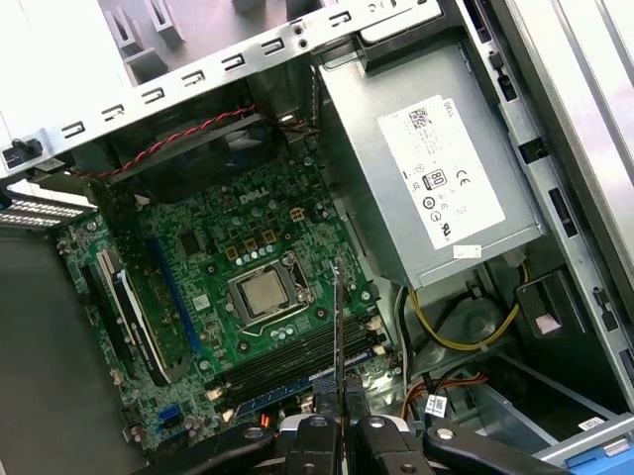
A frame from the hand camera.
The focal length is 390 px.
<question>Determine the length of the processor socket. Answer in m.</question>
<answer>0.068 metres</answer>
<question>How broad is the processor socket? Answer in m.</question>
<answer>0.047 metres</answer>
<question>What distance separates the processor socket from the camera? Answer in m.</question>
<answer>0.347 metres</answer>
